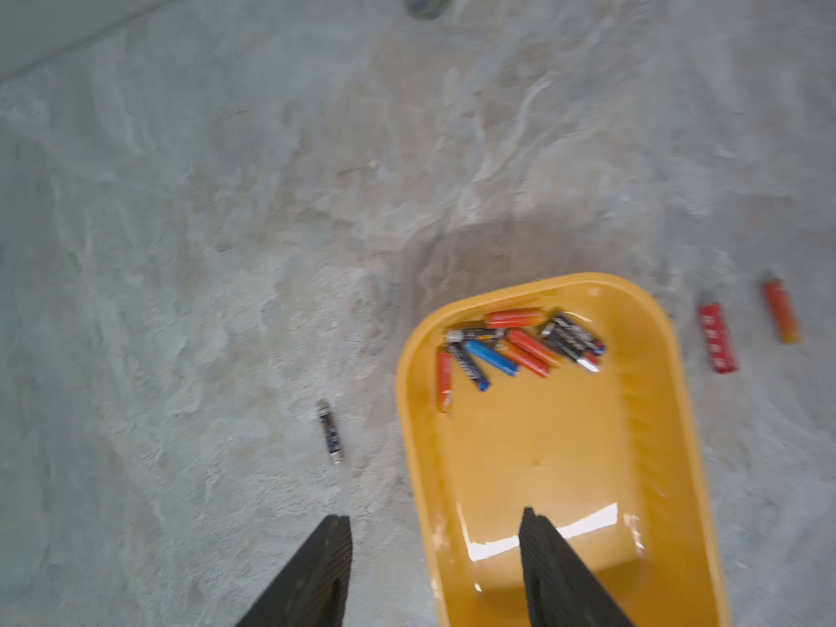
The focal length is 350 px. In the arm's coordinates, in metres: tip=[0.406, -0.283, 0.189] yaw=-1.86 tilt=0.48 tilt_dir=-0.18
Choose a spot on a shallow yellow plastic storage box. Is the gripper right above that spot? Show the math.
Shallow yellow plastic storage box: at (578, 445)
Where the gripper would land: (453, 396)
Error right in the picture ≈ 0.094 m
Error up in the picture ≈ -0.034 m
Picture right, in the arm's axes = (cos(yaw), sin(yaw)) = (cos(-1.86), sin(-1.86)) = (-0.285, -0.958)
Picture up, in the arm's axes = (-sin(yaw), cos(yaw)) = (0.958, -0.285)
Move = error right * picture right + error up * picture up = 0.094 * (-0.285, -0.958) + (-0.034) * (0.958, -0.285) = (-0.059, -0.080) m
New position = tip + move = (0.406, -0.283) + (-0.059, -0.080) = (0.347, -0.363) m
Length of the move = sqrt((-0.059)^2 + (-0.080)^2) = 0.099 m
Lined up (within 0.02 m)? 0.099 >= 0.02, so no
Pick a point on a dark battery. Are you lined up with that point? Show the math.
Dark battery: at (327, 423)
Where the gripper would land: (453, 396)
Error right in the picture ≈ -0.097 m
Error up in the picture ≈ -0.021 m
Picture right, in the arm's axes = (cos(yaw), sin(yaw)) = (cos(-1.86), sin(-1.86)) = (-0.285, -0.958)
Picture up, in the arm's axes = (-sin(yaw), cos(yaw)) = (0.958, -0.285)
Move = error right * picture right + error up * picture up = -0.097 * (-0.285, -0.958) + (-0.021) * (0.958, -0.285) = (0.008, 0.099) m
New position = tip + move = (0.406, -0.283) + (0.008, 0.099) = (0.414, -0.184) m
Length of the move = sqrt(0.008^2 + 0.099^2) = 0.099 m
Lined up (within 0.02 m)? 0.099 >= 0.02, so no
